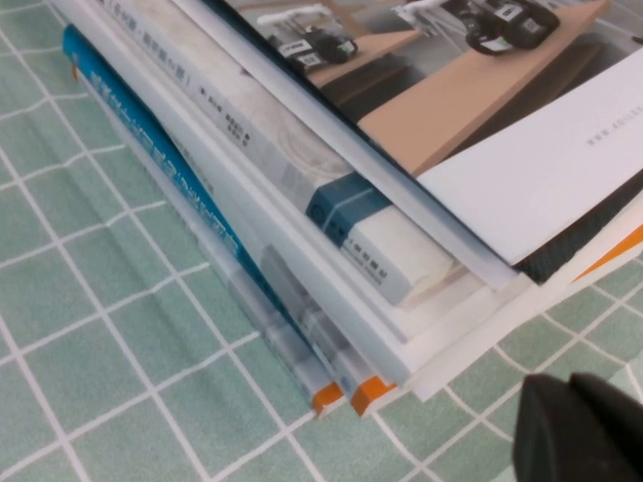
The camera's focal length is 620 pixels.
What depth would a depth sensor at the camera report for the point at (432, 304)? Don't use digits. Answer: twenty-two centimetres
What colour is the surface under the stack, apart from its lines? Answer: Pale green
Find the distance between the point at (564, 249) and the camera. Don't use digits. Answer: twenty-two centimetres
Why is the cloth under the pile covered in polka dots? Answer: The cloth isn't dotted; it has a grid of pale lines.
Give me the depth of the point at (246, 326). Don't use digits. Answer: twenty-eight centimetres
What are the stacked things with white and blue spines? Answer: They are a pile of books or booklets.
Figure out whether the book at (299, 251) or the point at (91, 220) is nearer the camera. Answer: the book at (299, 251)
